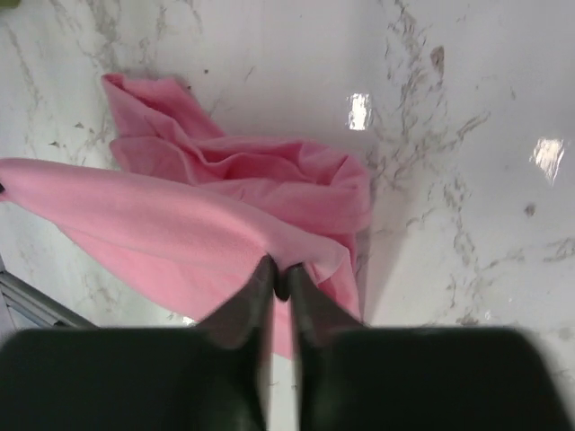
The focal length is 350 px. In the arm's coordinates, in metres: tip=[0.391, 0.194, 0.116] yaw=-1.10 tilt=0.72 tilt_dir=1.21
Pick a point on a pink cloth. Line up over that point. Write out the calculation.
Pink cloth: pixel (202, 201)
Where the gripper would land: (281, 265)
Error right in the image ≈ -0.053 m
Error up in the image ≈ 0.017 m
Image right, in the arm's axes = (cos(yaw), sin(yaw)) = (cos(-1.10), sin(-1.10)) = (0.454, -0.891)
Image up, in the arm's axes = (-sin(yaw), cos(yaw)) = (0.891, 0.454)
Move = error right * image right + error up * image up = -0.053 * (0.454, -0.891) + 0.017 * (0.891, 0.454) = (-0.009, 0.055) m
Target = tip + move = (0.391, 0.194) + (-0.009, 0.055) = (0.382, 0.249) m
Length of the move = sqrt((-0.009)^2 + 0.055^2) = 0.056 m
Lined up to begin with (within 0.02 m)? 0.056 >= 0.02, so no
